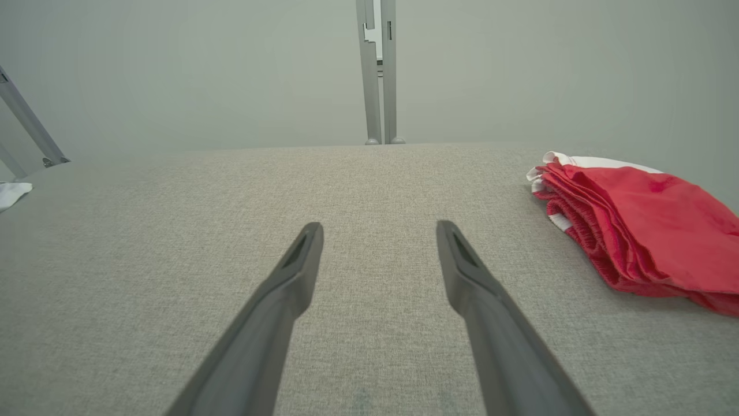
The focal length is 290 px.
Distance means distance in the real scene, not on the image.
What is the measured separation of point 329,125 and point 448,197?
526 millimetres

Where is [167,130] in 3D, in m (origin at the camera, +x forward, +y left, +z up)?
(0.786, 0.564, 0.215)

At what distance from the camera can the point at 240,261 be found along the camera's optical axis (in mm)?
249

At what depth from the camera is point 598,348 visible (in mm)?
177

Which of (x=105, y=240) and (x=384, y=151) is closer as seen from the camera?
(x=105, y=240)

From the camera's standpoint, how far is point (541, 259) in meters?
0.23

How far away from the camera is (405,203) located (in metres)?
0.30

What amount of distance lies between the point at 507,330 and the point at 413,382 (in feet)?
0.42

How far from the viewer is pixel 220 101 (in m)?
0.73

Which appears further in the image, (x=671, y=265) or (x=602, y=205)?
(x=602, y=205)

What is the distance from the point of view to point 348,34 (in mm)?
623

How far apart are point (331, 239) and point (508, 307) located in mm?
205

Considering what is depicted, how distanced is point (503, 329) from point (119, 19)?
95.0cm

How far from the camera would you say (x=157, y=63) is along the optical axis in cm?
68.2

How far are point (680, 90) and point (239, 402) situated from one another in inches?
38.44

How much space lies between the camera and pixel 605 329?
7.30 inches

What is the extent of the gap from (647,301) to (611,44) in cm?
64.6

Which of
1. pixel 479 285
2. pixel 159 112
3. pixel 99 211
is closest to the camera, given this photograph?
pixel 479 285

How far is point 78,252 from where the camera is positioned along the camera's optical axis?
0.28 m

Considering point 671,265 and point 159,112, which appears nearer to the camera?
point 671,265

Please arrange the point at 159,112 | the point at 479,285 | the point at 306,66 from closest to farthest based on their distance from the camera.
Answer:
the point at 479,285
the point at 306,66
the point at 159,112

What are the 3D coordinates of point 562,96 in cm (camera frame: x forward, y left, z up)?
(65.5, -45.3, 25.8)

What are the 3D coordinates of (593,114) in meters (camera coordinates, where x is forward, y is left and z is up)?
(0.671, -0.541, 0.223)
